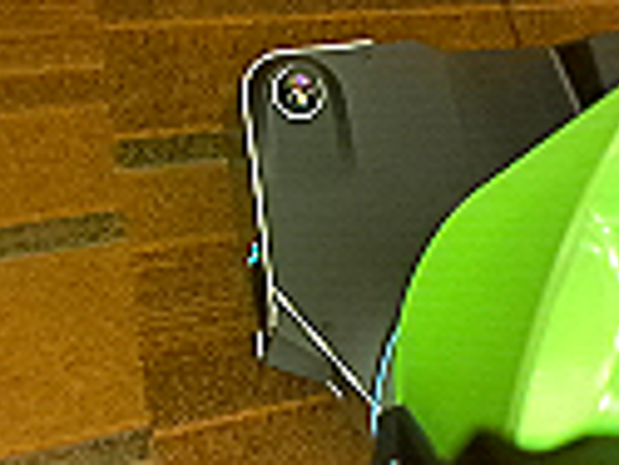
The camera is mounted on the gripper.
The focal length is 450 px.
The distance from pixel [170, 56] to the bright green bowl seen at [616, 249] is 740 mm.
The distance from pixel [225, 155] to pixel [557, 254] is 695 mm.
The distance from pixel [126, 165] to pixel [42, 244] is 169 mm.
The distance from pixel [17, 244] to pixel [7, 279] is 52 mm.
